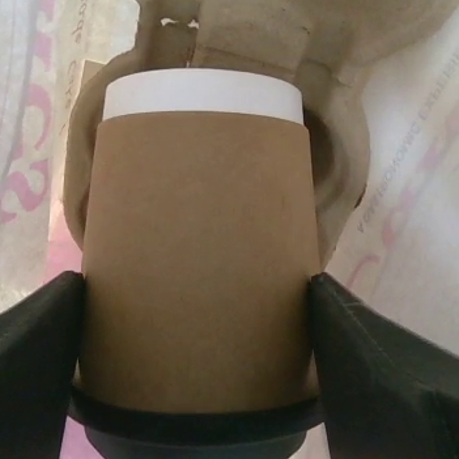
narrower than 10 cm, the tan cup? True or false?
True.

